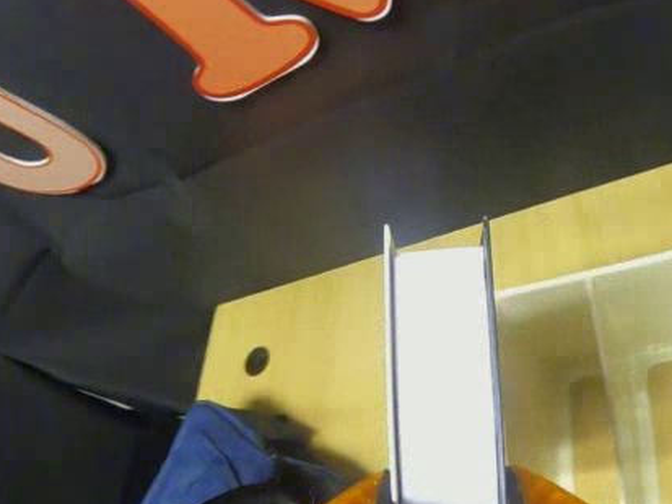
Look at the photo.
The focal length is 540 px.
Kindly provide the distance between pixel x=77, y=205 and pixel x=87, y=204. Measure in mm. It comes to 16 mm.
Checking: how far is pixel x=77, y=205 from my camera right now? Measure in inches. The camera is 23.5 in from pixel x=77, y=205.
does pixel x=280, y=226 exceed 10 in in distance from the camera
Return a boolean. true
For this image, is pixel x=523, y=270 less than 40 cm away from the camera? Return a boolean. false
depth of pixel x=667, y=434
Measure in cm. That's 38.0 cm.
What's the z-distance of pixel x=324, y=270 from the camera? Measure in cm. That's 78.0 cm.
